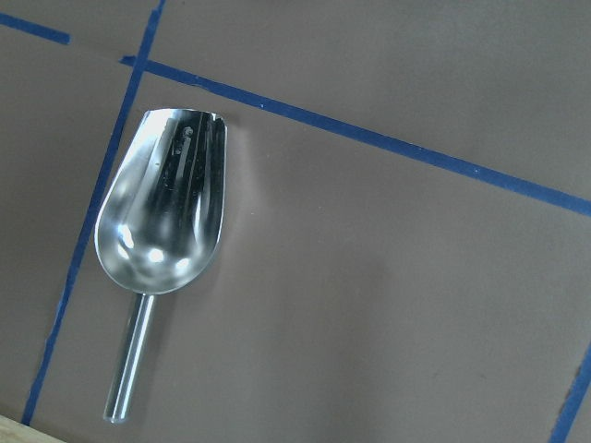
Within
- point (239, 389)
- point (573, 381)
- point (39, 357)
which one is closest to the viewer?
point (573, 381)

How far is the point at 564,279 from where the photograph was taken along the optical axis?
30.1 cm

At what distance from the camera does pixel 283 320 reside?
0.34 meters

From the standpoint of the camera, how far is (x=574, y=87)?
0.30m

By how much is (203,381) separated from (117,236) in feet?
0.45

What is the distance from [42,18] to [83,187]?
15.6 centimetres

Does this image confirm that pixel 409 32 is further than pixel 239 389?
No

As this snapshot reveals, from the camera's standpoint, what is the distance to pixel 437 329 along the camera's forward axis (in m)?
0.32

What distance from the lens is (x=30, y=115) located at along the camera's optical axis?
382 millimetres

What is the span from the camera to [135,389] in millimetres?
365

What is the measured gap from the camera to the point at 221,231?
343 millimetres

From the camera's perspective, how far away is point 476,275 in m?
0.31

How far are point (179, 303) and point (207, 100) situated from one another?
0.557 feet

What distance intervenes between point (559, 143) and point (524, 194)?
4.2 cm

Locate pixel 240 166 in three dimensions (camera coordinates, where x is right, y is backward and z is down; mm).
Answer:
(-45, -345, -43)

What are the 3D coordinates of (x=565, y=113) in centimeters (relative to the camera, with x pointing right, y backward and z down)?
(18.9, -29.9, -7.5)

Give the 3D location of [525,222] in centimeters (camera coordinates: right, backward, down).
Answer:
(16.4, -30.5, 0.2)

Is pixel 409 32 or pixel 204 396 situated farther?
pixel 204 396

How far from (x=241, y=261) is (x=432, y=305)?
0.15m

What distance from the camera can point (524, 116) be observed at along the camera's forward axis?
0.999 feet

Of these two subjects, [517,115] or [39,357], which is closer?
[517,115]

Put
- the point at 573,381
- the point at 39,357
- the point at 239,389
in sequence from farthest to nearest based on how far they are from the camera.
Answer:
the point at 39,357 > the point at 239,389 > the point at 573,381

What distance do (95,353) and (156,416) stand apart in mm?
76
